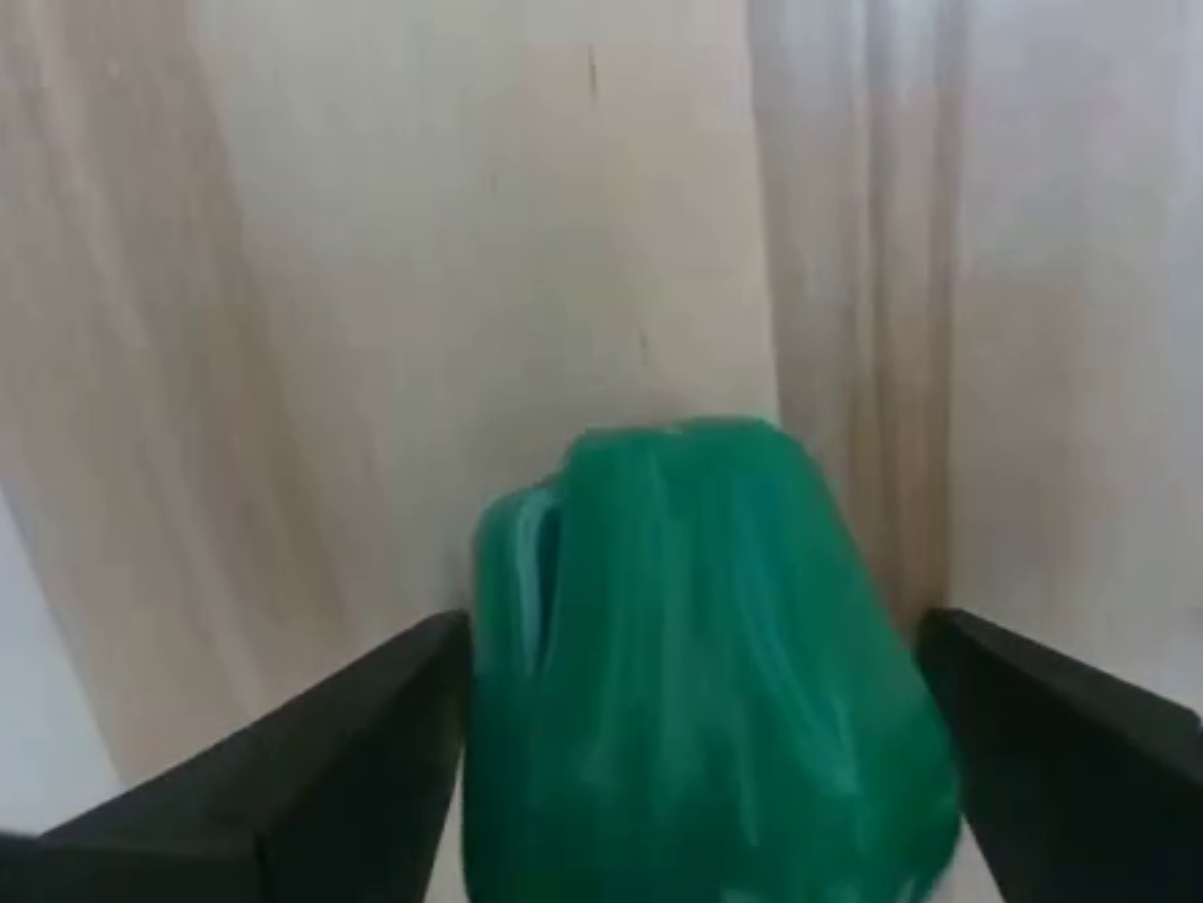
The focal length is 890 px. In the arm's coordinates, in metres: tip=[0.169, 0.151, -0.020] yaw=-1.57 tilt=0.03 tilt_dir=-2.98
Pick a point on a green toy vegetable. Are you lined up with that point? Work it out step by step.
Green toy vegetable: at (703, 711)
Where the gripper would land: (695, 645)
Offset right in the picture ≈ -0.002 m
Offset up in the picture ≈ 0.010 m (measured in the arm's xy plane; from this camera angle, the point appears below the landing spot)
Picture right, in the arm's axes = (cos(yaw), sin(yaw)) = (cos(-1.57), sin(-1.57)) = (0.001, -1.000)
Picture up, in the arm's axes = (-sin(yaw), cos(yaw)) = (1.000, 0.001)
Move = offset right × picture right + offset up × picture up = -0.002 × (0.001, -1.000) + 0.010 × (1.000, 0.001) = (0.010, 0.002) m
New position = tip + move = (0.169, 0.151) + (0.010, 0.002) = (0.179, 0.153) m
Distance to move = √(0.010² + 0.002²) = 0.010 m
Lined up (within 0.02 m)? 0.010 < 0.02, so yes
